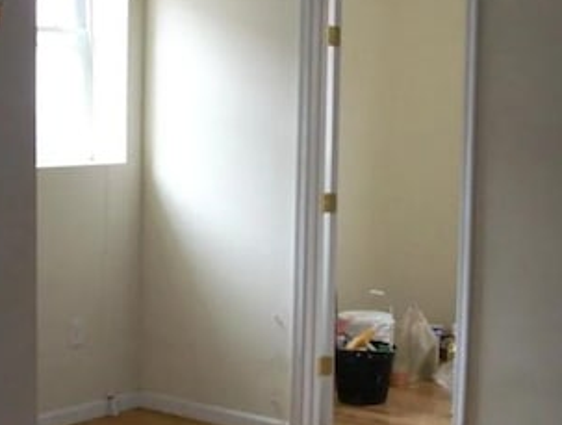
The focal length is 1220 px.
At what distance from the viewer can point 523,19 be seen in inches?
174

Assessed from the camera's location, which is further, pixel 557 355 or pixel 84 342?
pixel 84 342

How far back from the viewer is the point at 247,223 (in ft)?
17.4

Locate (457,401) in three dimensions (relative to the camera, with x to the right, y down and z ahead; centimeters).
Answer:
(67, 72, 466)

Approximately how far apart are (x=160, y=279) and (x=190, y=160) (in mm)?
582

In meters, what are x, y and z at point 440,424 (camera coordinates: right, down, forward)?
(0.72, 0.95, 5.48)

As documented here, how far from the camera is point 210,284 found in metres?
5.46

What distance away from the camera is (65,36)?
5394mm

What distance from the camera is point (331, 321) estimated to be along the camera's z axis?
5308mm

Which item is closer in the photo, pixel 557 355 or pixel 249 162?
pixel 557 355

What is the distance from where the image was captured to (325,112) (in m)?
5.11

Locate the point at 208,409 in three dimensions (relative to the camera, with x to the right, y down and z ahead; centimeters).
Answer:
(-32, 88, 549)

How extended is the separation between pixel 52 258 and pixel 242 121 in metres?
1.01

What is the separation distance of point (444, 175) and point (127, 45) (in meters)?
2.14

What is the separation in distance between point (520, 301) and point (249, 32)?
1.66 metres

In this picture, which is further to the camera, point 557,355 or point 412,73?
point 412,73

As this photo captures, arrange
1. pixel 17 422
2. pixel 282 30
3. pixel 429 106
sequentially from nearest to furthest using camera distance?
pixel 17 422
pixel 282 30
pixel 429 106

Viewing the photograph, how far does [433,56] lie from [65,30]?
2264mm

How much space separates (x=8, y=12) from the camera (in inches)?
151

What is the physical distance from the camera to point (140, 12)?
5.53m

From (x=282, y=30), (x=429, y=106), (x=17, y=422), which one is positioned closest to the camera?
(x=17, y=422)

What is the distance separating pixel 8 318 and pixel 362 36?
10.9 feet

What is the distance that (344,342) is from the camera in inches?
232
